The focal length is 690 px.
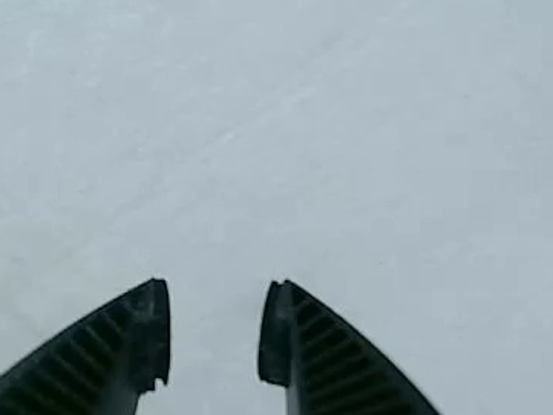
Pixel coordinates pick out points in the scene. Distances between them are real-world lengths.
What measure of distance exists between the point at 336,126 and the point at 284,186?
0.113 feet

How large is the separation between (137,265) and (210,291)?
1.21 inches

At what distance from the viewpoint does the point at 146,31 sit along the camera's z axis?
11.87 inches

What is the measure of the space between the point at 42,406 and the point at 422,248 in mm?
197

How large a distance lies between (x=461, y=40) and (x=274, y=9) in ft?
0.265

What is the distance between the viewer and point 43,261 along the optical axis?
0.263 meters

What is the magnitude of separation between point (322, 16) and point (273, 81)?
0.039 m

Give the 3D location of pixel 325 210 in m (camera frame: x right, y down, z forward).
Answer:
(0.019, 0.001, 0.275)

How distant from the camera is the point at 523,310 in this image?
26.6 cm

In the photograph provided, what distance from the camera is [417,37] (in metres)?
0.305

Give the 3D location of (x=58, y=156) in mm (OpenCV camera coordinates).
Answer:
(-90, -21, 279)

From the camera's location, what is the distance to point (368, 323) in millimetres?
261

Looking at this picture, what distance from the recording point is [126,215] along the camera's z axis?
0.890ft

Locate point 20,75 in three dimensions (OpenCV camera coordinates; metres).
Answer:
(-0.110, -0.057, 0.291)

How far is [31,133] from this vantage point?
282mm

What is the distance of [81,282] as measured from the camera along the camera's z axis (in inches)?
10.28

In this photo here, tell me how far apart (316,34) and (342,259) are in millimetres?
102

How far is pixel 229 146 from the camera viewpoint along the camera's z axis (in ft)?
0.930
